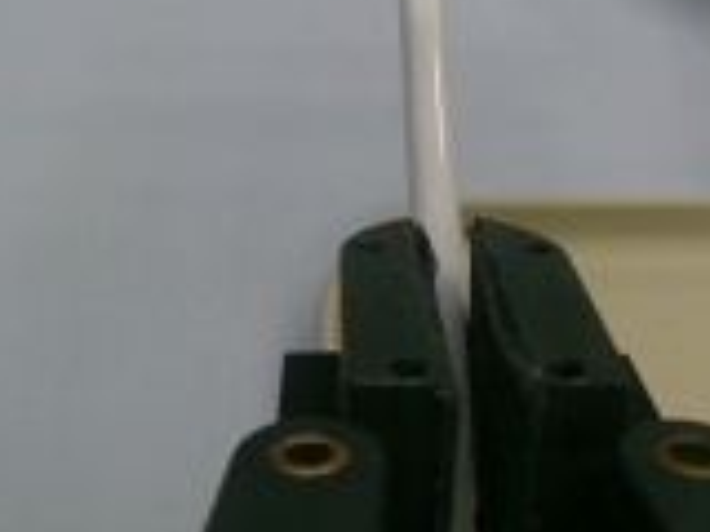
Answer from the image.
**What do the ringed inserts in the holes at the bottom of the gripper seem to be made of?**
They seem to be made of a brass-coloured metal.

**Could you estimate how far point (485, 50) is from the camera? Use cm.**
26.2

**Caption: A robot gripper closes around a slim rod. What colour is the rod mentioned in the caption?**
White

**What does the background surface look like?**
It is a plain, pale bluish-grey surface.

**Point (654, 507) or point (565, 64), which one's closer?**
point (654, 507)

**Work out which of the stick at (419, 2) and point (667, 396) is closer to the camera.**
stick at (419, 2)

